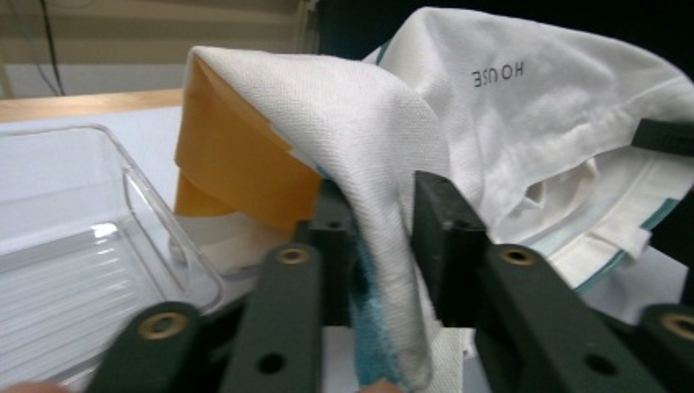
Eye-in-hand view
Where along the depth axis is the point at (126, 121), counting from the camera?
Roughly 14.7in from the viewpoint.
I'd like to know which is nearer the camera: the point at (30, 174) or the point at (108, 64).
The point at (30, 174) is the nearer one.
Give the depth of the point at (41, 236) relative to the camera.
That's 9.2in.
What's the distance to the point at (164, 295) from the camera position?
I'd estimate 8.7in.
